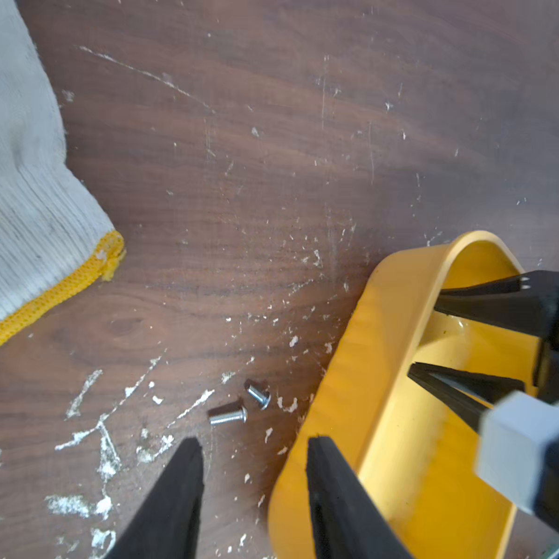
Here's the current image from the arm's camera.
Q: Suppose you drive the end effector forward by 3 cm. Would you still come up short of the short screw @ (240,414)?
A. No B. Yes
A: B. Yes
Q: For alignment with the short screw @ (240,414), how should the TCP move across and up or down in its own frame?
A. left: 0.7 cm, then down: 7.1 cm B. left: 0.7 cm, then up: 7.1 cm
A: A. left: 0.7 cm, then down: 7.1 cm
